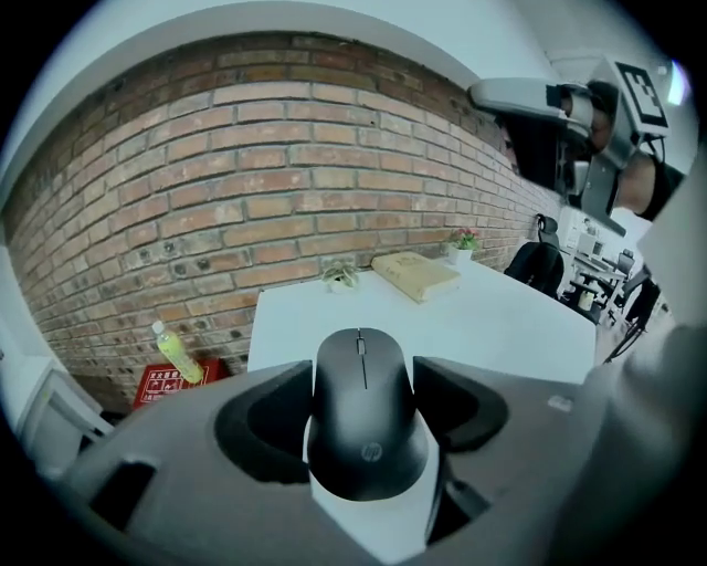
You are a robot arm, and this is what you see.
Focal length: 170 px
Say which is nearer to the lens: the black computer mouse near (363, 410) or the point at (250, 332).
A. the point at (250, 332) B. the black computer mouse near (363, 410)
B
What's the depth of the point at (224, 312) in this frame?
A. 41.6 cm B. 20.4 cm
A
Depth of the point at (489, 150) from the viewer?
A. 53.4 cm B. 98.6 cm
A
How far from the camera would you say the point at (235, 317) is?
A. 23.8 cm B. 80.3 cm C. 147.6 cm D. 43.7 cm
D
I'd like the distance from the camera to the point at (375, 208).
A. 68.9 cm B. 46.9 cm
B
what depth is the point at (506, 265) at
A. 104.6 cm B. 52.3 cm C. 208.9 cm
A
